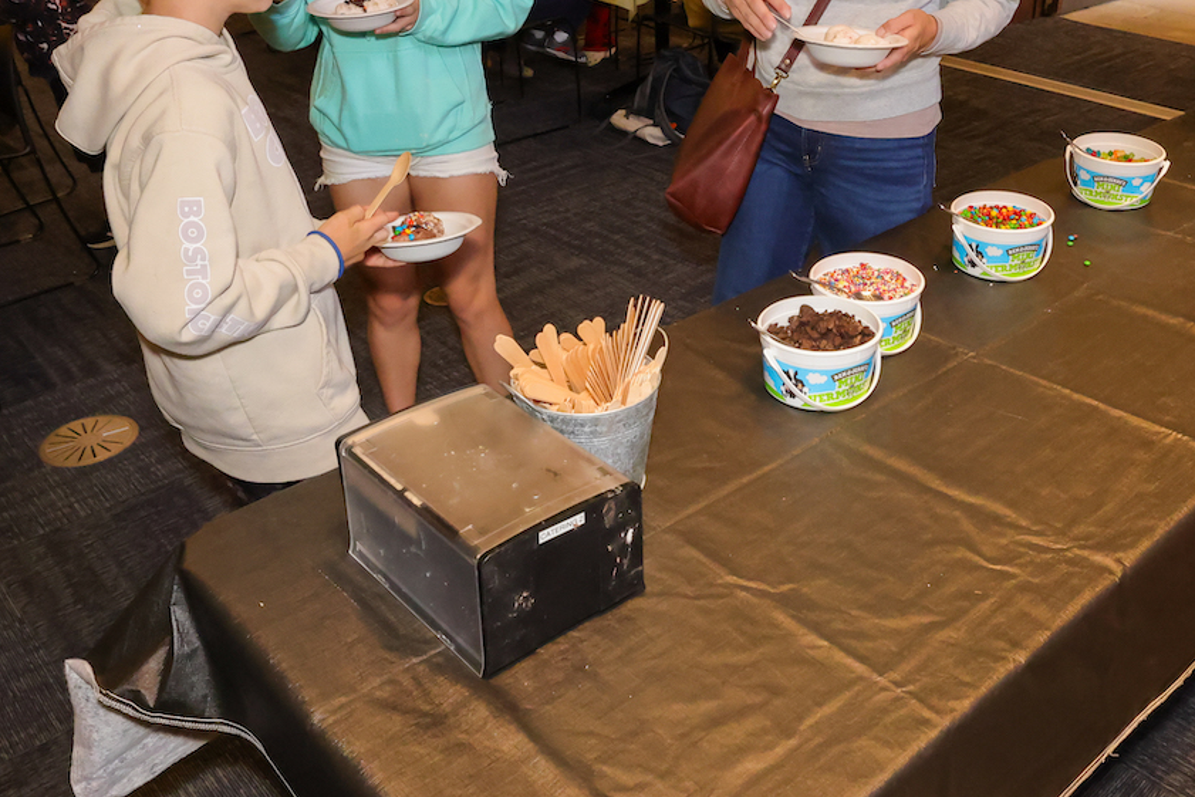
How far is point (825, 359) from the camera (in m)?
1.424
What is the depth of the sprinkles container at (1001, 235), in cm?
175.9
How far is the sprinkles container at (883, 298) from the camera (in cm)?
155.5
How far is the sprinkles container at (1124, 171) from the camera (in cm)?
200.8
